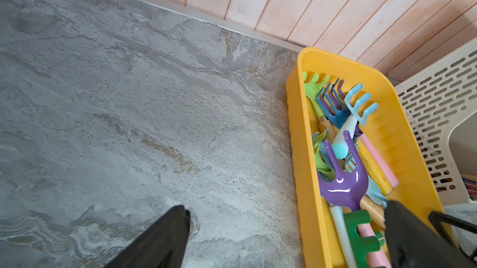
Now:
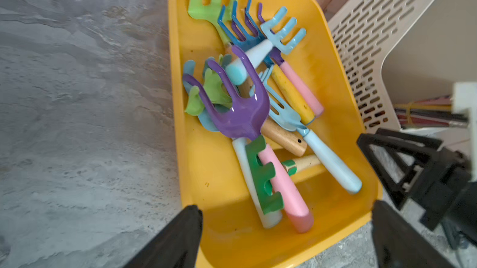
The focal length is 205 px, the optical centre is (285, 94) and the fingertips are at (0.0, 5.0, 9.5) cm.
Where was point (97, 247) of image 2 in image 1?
[242, 241]
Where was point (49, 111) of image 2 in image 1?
[219, 134]
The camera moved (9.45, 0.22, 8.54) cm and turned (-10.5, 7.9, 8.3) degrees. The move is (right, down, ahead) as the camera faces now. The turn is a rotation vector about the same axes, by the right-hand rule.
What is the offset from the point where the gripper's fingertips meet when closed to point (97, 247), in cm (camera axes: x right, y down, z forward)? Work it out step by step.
Match in image 1: (242, 241)
Lens distortion: small
Corrected for the turn = (242, 241) rotated by (10.5, -7.9, -8.3) degrees = (236, 200)
Disparity in x = 236 - 97 = 139 px
Pixels from centre = 236 - 285 = -49 px
Depth = (focal length * move right - pixels from centre * move ahead) / disparity = (205 * 9.45 - (-49) * 8.54) / 139 = (1937.25 - (-418.46)) / 139 = 2355.71 / 139 = 16.9 cm
Right of the camera ~ -15.5 cm
Down from the camera ~ 11.8 cm
Offset = (right, down, depth) - fingertips = (-15.5, 11.8, 16.9) - (0.0, 5.0, 9.5) = (-15.5, 6.8, 7.4) cm
Would the fingertips close on that exact spot? no
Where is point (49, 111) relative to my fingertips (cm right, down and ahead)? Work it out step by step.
Match in image 1: (219, 134)
Lens distortion: small
Corrected for the turn = (219, 134) rotated by (10.5, -7.9, -8.3) degrees = (192, 109)
Disparity in x = 192 - 49 = 143 px
Pixels from centre = 192 - 285 = -93 px
Depth = (focal length * move right - pixels from centre * move ahead) / disparity = (205 * 9.45 - (-93) * 8.54) / 143 = (1937.25 - (-794.22)) / 143 = 2731.47 / 143 = 19.1 cm
Right of the camera ~ -22.0 cm
Down from the camera ~ 1.4 cm
Offset = (right, down, depth) - fingertips = (-22.0, 1.4, 19.1) - (0.0, 5.0, 9.5) = (-22.0, -3.6, 9.6) cm
Would the fingertips close on that exact spot? no
